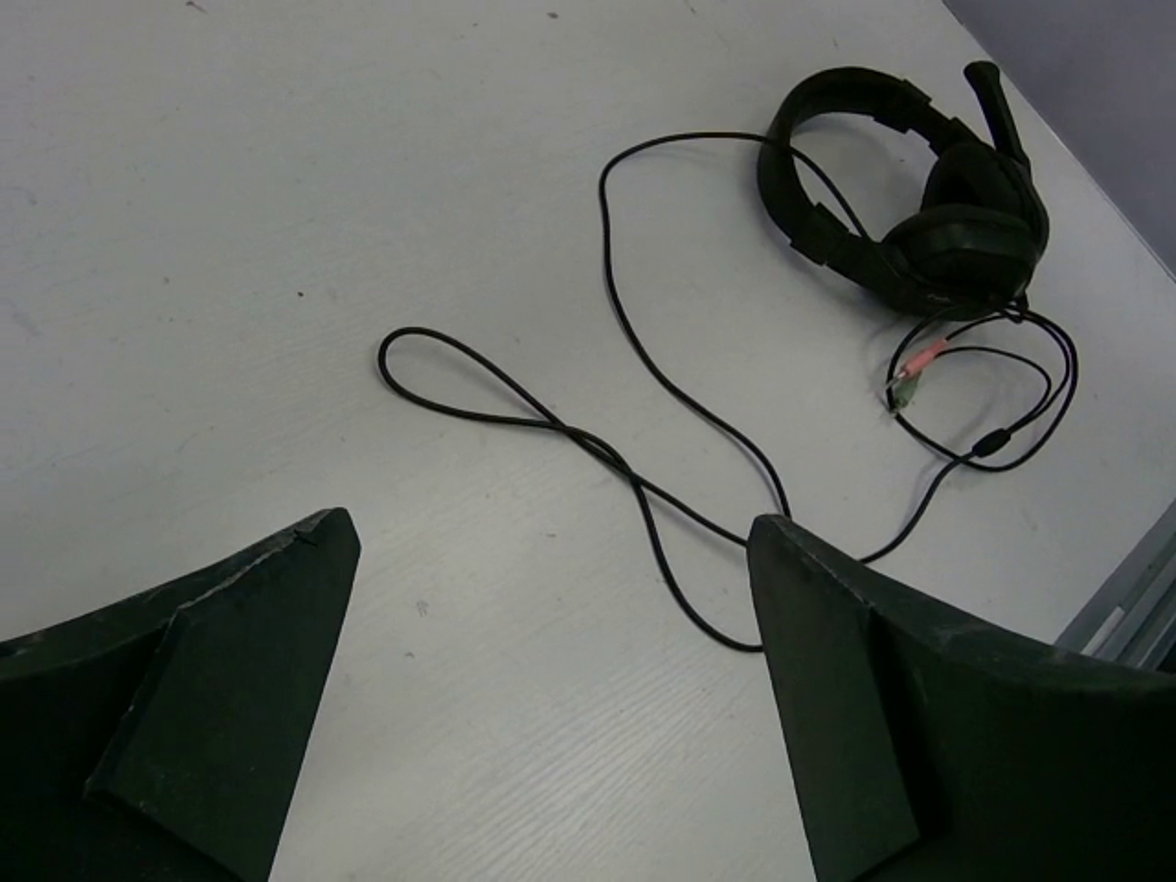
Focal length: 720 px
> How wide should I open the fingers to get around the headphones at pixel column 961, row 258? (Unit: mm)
163 mm.
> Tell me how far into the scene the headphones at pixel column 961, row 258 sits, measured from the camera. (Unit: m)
0.405 m.
